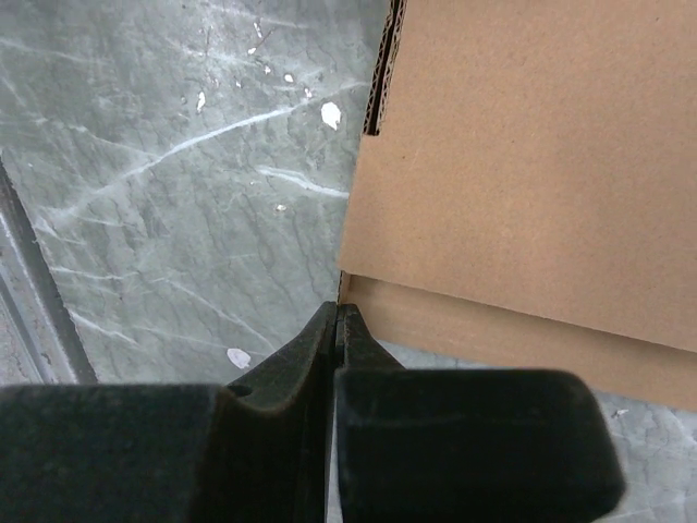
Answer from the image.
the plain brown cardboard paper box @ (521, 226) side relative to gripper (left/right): Right.
